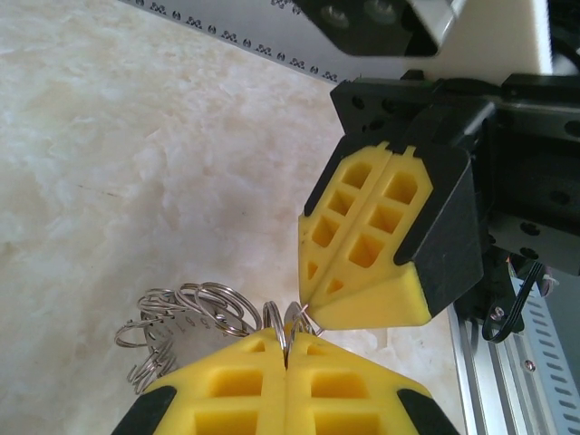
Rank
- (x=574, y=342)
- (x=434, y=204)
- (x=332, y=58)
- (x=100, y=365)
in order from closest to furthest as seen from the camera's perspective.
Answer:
(x=434, y=204)
(x=100, y=365)
(x=574, y=342)
(x=332, y=58)

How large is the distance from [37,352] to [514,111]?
0.272 metres

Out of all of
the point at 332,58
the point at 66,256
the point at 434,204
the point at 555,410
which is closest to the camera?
the point at 434,204

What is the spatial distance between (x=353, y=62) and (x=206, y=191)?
0.391 meters

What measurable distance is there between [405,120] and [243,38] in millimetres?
531

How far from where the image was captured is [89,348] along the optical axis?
0.739ft

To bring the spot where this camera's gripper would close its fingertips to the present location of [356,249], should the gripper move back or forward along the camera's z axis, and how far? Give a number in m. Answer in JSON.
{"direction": "forward", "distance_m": 0.024}

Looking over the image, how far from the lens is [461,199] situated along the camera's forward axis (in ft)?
0.347

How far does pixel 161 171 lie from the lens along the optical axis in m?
0.328

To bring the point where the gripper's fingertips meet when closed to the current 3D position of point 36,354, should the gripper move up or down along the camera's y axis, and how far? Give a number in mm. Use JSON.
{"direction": "down", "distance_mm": 47}

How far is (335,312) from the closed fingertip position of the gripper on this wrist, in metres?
0.029

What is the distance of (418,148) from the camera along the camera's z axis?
0.114 metres

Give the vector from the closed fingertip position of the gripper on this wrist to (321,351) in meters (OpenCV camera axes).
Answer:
(0.008, -0.005, -0.014)

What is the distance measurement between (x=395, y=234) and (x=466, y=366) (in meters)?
0.261

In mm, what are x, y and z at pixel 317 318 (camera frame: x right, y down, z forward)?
(11, 33, 121)

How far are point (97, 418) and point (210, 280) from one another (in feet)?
0.369

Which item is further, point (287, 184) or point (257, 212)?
point (287, 184)

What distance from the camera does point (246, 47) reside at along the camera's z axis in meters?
0.591

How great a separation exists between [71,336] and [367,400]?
228 millimetres

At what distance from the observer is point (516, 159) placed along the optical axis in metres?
0.118

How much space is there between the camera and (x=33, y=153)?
29.7 cm

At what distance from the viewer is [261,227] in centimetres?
32.6

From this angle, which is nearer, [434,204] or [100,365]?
[434,204]

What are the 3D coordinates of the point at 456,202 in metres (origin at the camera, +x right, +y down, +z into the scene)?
(0.051, -0.005, 0.105)

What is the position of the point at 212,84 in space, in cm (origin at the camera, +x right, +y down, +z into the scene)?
(-8.7, -16.5, 43.1)

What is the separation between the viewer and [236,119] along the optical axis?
407 mm

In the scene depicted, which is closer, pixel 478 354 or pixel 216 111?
pixel 478 354
